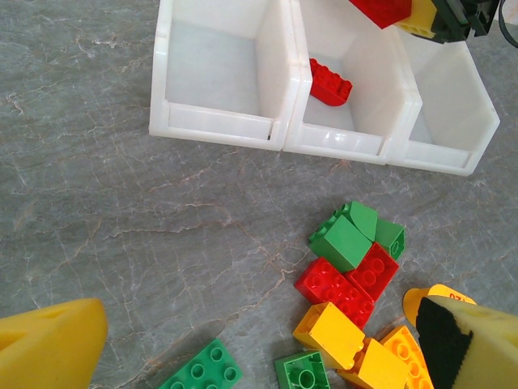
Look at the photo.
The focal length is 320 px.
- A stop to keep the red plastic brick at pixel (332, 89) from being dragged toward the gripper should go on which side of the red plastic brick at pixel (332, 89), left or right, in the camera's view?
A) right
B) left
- B)
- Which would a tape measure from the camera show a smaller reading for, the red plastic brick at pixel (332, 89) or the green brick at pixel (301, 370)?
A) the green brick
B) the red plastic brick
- A)
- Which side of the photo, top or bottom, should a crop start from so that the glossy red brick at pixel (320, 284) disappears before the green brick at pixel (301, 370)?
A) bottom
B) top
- B)
